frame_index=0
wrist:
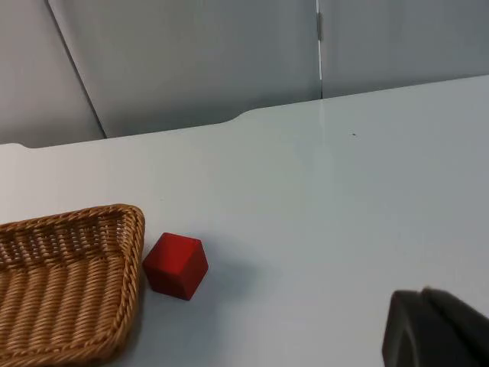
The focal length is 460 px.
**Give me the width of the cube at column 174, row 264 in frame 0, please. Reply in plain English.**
About 0.073 m, judging by the image.

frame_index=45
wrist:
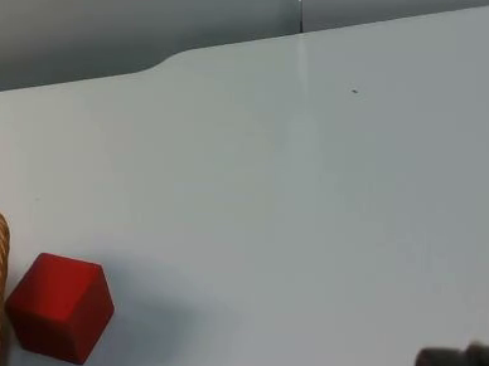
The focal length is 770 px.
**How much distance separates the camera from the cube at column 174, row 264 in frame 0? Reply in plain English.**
That's 0.491 m.

